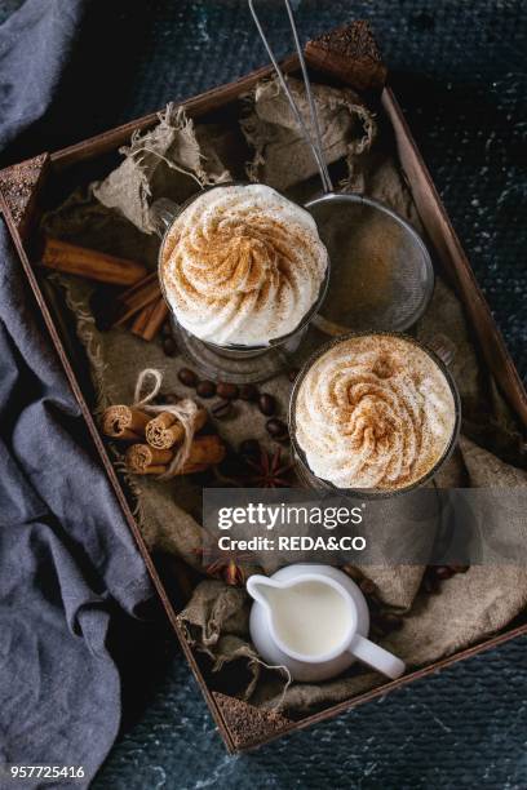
Q: I'd like the distance from the camera to the star anise seen at (270, 471). Reply in plain English.
A: The camera depth at the star anise seen at (270, 471) is 79.6 centimeters.
Q: Camera-to-white ceramic milk jug range? Reply in plain English.
A: The camera is separated from the white ceramic milk jug by 75.2 centimeters.
Q: Give the 3D distance separating the cinnamon stick seen at (91, 263) and the glass mug of latte seen at (239, 276). Reply in plain English.
A: Measured point to point, the cinnamon stick seen at (91, 263) and the glass mug of latte seen at (239, 276) are 11.5 centimeters apart.
Q: Is point (204, 575) more distant from the camera than 140 centimeters? Return a boolean.
A: False
Q: Need depth of the cinnamon stick seen at (91, 263) from the camera. Reply in plain English.
A: The distance between the lens and the cinnamon stick seen at (91, 263) is 78.5 centimeters.
Q: What distance is the glass mug of latte seen at (239, 276) from the camera at? Reply in plain English.
A: The z-distance from the camera to the glass mug of latte seen at (239, 276) is 70.6 centimeters.
